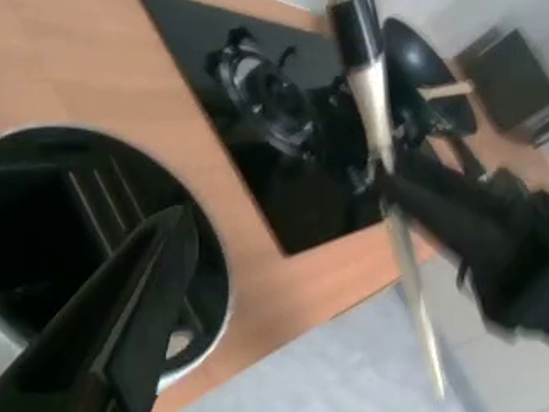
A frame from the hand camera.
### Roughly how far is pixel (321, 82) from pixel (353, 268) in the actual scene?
39.7 cm

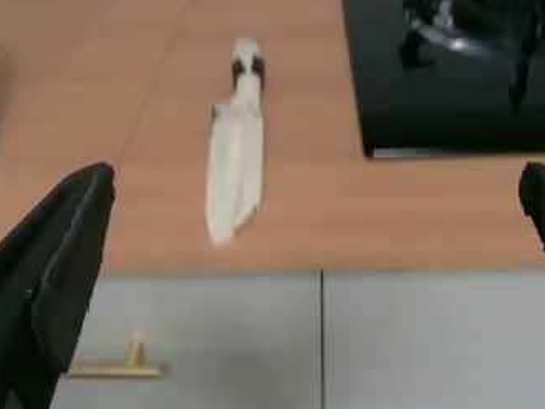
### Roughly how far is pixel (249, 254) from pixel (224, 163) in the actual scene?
7.2 cm

